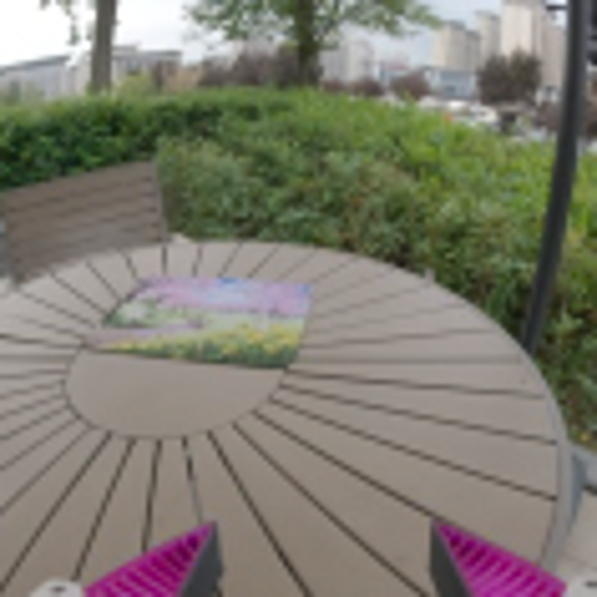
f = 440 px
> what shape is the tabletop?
The tabletop is round.
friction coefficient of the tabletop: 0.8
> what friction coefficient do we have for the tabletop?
It's 0.8
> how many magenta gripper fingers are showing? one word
Two
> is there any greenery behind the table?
Yes, there's greenery behind the table.
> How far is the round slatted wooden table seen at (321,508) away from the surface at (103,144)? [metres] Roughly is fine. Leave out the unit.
3.8
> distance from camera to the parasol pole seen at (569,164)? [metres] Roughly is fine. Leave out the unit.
0.8
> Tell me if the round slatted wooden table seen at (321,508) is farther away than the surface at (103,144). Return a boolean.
False
